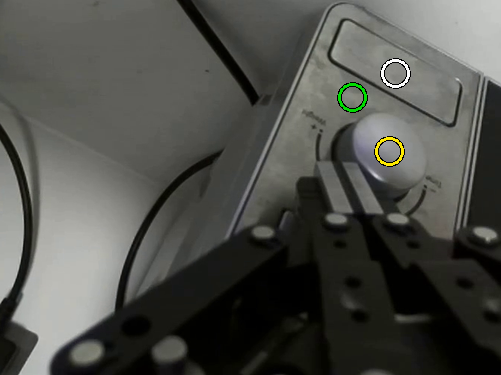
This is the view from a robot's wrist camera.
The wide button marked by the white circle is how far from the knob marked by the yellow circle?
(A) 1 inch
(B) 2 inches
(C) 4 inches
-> (B) 2 inches
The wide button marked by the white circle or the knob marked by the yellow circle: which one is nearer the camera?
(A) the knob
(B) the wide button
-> (A) the knob
